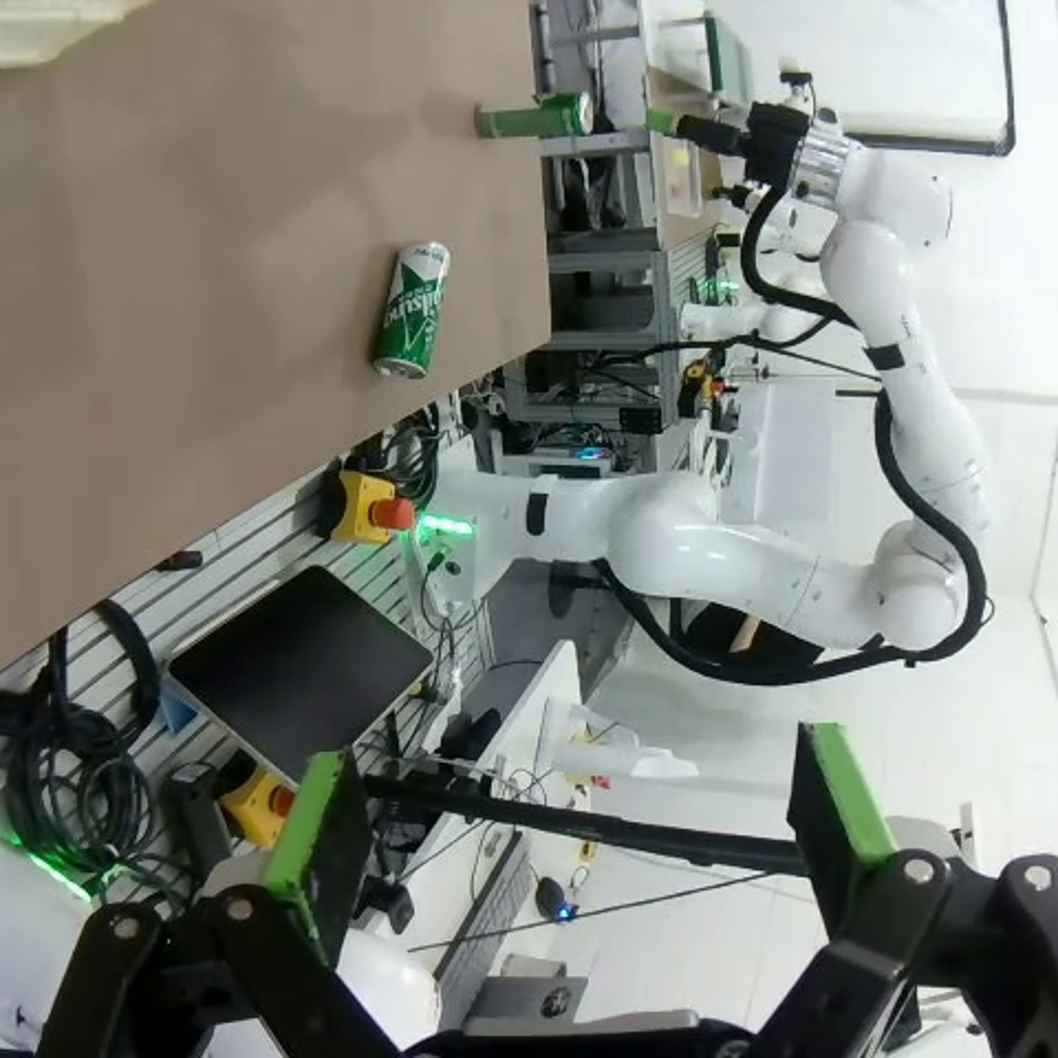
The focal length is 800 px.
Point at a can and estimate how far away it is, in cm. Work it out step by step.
Pixel: (406, 340)
Opposite edges: (386, 303), (439, 316)
Span in the image = sqrt((439 - 386)^2 + (316 - 303)^2) = 55 px
True span ≈ 5.3 cm
Depth = focal length * true span / span in the image = 800 * 5.3 / 55 = 77.1 cm
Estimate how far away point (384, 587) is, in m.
1.034
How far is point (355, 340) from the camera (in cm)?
71.4
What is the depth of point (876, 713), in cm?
373.0
